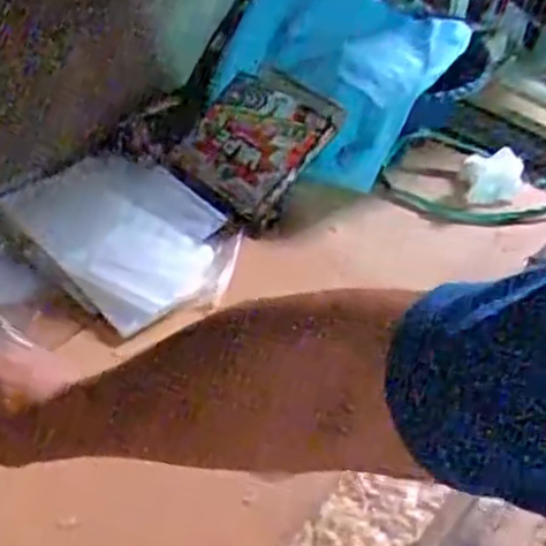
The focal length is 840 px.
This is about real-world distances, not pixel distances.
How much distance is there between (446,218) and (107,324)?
0.409 meters

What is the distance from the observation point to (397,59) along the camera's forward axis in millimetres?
957

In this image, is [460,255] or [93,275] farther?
[460,255]

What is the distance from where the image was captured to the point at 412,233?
0.937 metres

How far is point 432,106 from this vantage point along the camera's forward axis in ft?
3.205

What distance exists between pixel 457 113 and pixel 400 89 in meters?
0.099

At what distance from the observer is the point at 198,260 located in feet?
2.721

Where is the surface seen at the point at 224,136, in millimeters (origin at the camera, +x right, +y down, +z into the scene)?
(-56, -155, 941)

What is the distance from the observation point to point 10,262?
0.776m

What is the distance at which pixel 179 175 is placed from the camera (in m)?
0.910

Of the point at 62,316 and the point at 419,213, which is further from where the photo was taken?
the point at 419,213

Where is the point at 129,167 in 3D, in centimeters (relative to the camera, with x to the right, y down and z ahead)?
(-15.5, -11.4, 89.3)

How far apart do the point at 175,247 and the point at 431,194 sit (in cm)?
34.5

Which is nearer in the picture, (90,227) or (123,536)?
(123,536)

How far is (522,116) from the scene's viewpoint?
1034 mm

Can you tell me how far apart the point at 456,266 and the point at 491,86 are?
0.227m

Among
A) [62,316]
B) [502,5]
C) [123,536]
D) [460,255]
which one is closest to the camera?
[123,536]

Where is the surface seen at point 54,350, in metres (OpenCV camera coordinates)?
(-0.200, 0.071, 0.760)

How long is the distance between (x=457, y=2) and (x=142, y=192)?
21.09 inches

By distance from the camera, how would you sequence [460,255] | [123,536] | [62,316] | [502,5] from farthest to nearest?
[502,5]
[460,255]
[62,316]
[123,536]

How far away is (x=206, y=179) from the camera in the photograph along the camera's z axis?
0.921 metres

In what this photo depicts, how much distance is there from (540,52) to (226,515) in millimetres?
792

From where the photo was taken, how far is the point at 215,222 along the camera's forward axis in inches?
34.47
